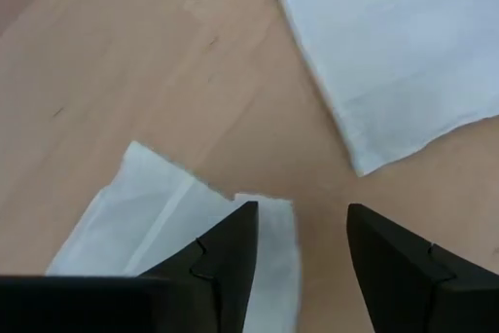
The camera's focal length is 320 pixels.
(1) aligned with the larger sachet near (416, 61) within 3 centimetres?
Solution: no
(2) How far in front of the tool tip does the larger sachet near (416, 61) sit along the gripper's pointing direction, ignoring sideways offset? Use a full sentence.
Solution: The approach-axis offset between the TCP and the larger sachet near (416, 61) is 2.8 centimetres.
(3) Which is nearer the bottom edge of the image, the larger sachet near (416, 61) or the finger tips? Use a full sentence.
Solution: The finger tips are closer to the bottom edge than the larger sachet near (416, 61).
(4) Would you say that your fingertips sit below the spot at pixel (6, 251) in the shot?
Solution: No.
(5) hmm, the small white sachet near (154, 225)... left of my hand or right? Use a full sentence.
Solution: Relative to the gripper, the small white sachet near (154, 225) is on the left.
